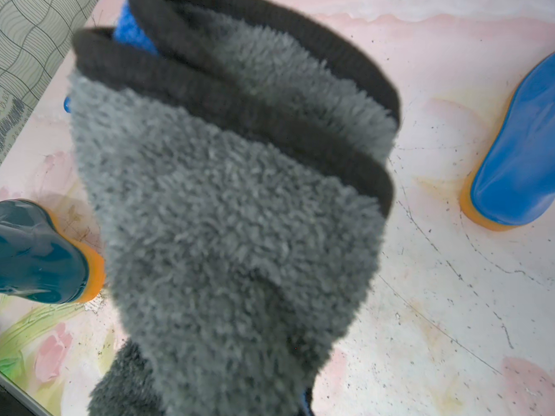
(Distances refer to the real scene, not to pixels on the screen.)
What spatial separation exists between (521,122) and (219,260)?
38.1 cm

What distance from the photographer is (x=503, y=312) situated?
31.2cm

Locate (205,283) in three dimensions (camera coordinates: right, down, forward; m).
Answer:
(-0.013, 0.013, 0.051)

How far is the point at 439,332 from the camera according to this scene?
312 millimetres

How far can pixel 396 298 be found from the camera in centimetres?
32.5

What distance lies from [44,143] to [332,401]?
61.6 centimetres

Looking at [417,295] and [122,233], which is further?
[417,295]

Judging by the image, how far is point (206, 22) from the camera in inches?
2.33

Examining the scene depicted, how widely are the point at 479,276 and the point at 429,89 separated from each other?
225 millimetres

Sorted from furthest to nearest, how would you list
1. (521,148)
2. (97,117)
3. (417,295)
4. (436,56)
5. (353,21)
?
(353,21) → (436,56) → (417,295) → (521,148) → (97,117)

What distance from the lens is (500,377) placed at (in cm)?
29.6

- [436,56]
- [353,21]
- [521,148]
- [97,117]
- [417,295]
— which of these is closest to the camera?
[97,117]

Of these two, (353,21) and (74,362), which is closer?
(74,362)

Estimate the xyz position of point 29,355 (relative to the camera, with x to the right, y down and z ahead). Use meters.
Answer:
(-0.344, 0.192, 0.350)

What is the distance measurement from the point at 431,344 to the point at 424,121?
9.59 inches

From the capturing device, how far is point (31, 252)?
0.836 feet

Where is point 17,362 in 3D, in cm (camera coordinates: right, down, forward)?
(-36.2, 20.2, 34.9)

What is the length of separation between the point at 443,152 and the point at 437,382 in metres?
0.233

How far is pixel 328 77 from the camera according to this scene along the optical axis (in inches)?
2.46

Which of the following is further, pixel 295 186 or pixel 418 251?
pixel 418 251

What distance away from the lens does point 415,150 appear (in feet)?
1.232

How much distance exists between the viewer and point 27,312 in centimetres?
37.2

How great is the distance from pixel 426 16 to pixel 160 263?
533 mm
